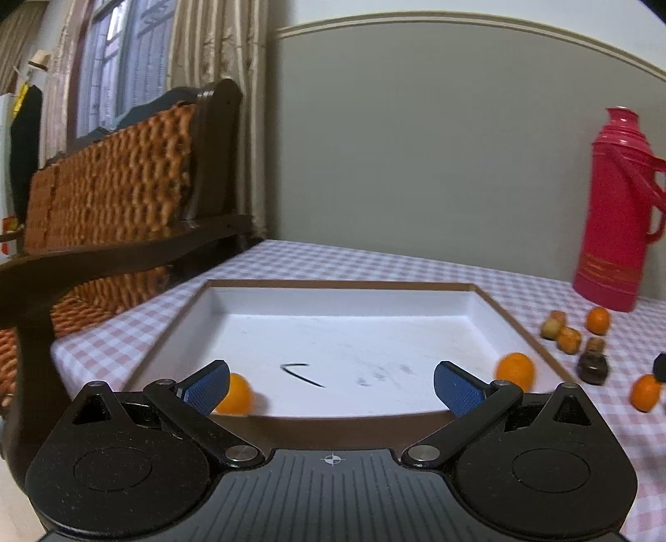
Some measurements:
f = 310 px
Ranking pixel column 341, row 488 and pixel column 453, row 262 by depth, the farther comes out as pixel column 453, row 262.
The z-distance from the camera to pixel column 138, row 211 is 62.7 centimeters.
Comparing pixel column 356, row 382 and pixel column 416, row 145, the more distant object is pixel column 416, row 145.
